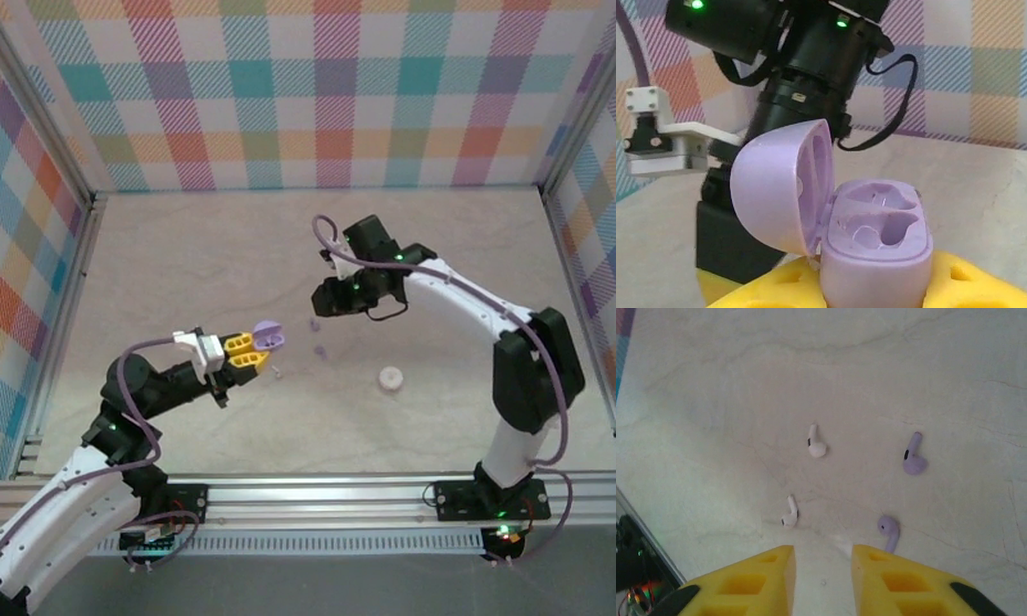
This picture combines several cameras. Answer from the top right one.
<question>Let me check the distance from the spot at pixel [617, 306] to the pale purple charging case at [873, 258].
A) 507 millimetres B) 333 millimetres C) 772 millimetres D) 218 millimetres</question>
<answer>A)</answer>
<question>Let me check the distance from the spot at pixel [655, 197] to the spot at pixel [970, 136].
A) 1072 millimetres B) 3936 millimetres C) 2054 millimetres D) 560 millimetres</question>
<answer>D)</answer>
<question>Let me check the distance from the spot at pixel [689, 266] to the spot at pixel [743, 30].
A) 634 millimetres B) 365 millimetres</question>
<answer>B)</answer>
<question>Let me check the distance from the spot at pixel [706, 206] to the spot at pixel [946, 75].
A) 322 millimetres B) 633 millimetres</question>
<answer>B)</answer>
<question>Depth comparison between the spot at pixel [743, 30] and the pale purple charging case at [873, 258]: which is farther?
A) the pale purple charging case at [873, 258] B) the spot at pixel [743, 30]</question>
<answer>B)</answer>
<question>The spot at pixel [970, 136] — depth?
A) 810 millimetres B) 208 millimetres C) 410 millimetres</question>
<answer>A)</answer>
<question>How far off is the spot at pixel [617, 306] from whoever took this picture?
A) 292 millimetres B) 501 millimetres C) 859 millimetres</question>
<answer>B)</answer>
